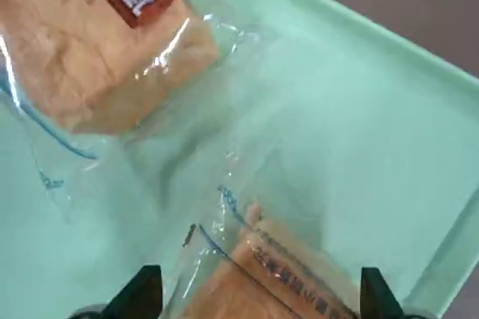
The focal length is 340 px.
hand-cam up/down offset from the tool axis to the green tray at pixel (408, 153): 5.4 cm up.
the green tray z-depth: 16.3 cm.
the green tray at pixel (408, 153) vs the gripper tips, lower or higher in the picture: Higher.
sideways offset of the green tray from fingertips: 6.9 cm to the right.
